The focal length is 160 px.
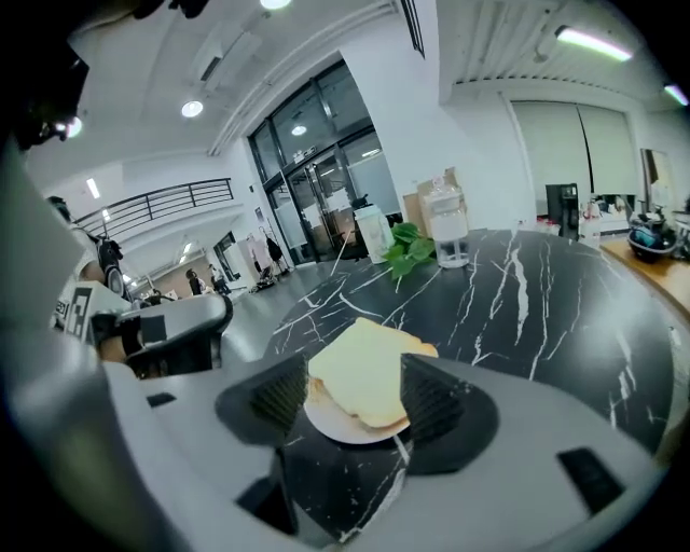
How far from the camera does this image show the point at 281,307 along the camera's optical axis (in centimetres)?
237.8

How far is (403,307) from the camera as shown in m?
0.284

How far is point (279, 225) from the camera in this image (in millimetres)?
4401

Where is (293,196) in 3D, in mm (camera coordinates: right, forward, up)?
(-1450, 3874, 2019)

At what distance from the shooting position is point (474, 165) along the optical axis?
6.500 ft

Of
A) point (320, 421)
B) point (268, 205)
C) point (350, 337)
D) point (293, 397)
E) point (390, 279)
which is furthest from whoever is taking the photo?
point (268, 205)

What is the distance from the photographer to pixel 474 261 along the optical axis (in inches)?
13.31

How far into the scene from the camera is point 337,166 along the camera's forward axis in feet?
10.553

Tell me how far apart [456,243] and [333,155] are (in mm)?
3877

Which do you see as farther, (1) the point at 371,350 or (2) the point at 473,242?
(2) the point at 473,242

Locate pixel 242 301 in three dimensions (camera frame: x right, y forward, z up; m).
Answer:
(-2.602, 3.502, -0.648)

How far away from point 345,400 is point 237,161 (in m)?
5.954

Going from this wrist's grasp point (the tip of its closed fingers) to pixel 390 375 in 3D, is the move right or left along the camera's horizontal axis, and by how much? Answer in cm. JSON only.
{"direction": "right", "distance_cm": 5.3}

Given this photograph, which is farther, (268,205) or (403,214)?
(268,205)

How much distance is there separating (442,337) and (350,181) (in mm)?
3750

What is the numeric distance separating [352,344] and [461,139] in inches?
132.74

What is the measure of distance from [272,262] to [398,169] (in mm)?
3629

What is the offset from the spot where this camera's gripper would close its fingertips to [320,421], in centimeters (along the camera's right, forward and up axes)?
(-2.3, 2.6, -9.8)

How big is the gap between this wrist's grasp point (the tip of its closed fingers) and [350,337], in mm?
144

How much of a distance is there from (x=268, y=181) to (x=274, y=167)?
418 millimetres

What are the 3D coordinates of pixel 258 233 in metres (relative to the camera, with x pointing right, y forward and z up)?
(-2.605, 4.220, 1.173)

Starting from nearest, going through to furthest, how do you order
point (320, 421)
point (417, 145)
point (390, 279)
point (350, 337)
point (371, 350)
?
point (320, 421) < point (371, 350) < point (350, 337) < point (390, 279) < point (417, 145)

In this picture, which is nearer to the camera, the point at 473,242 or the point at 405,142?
the point at 473,242

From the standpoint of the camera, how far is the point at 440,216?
31.5 centimetres

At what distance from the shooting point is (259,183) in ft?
12.769

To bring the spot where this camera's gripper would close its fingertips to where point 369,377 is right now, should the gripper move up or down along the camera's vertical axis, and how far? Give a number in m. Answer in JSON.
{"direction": "down", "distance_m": 0.067}

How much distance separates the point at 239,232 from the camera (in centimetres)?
472.8
